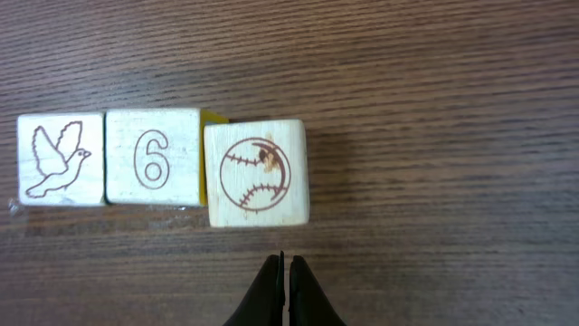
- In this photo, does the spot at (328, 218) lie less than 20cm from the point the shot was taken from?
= yes
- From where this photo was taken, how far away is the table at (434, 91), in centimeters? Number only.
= 10.8
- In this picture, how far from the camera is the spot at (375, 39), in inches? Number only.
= 4.3
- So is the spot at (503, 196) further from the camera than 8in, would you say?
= no
